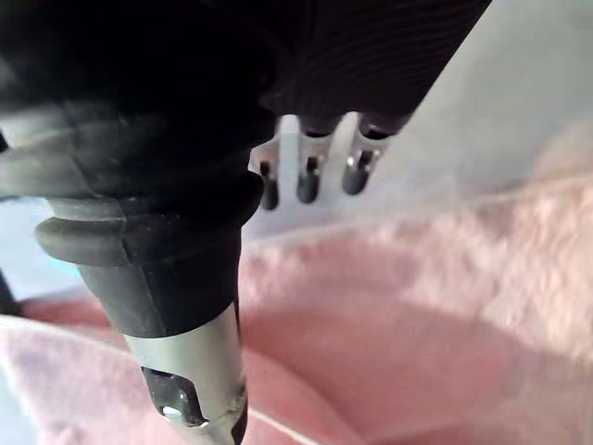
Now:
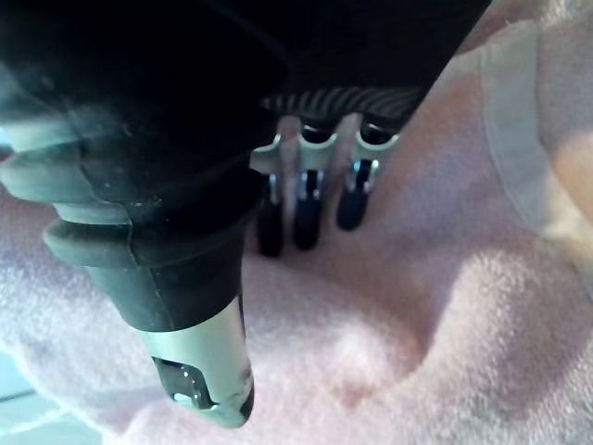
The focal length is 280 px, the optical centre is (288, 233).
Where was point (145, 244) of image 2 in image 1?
on the gripper
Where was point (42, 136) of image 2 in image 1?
on the gripper
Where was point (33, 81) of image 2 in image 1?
on the gripper
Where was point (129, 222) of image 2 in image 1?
on the gripper
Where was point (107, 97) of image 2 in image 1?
on the gripper
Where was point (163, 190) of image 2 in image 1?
on the gripper
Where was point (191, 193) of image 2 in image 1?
on the gripper
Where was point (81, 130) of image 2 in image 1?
on the gripper
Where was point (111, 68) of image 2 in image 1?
on the gripper
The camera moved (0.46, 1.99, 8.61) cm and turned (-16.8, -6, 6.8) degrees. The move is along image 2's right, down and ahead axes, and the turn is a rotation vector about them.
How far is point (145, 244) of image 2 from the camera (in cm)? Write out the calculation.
Same point in image 1: it moves with the camera, so can't triangulate
Depth ≈ 5.9 cm
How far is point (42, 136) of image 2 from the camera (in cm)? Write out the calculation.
Same point in image 1: it moves with the camera, so can't triangulate
Depth ≈ 4.7 cm
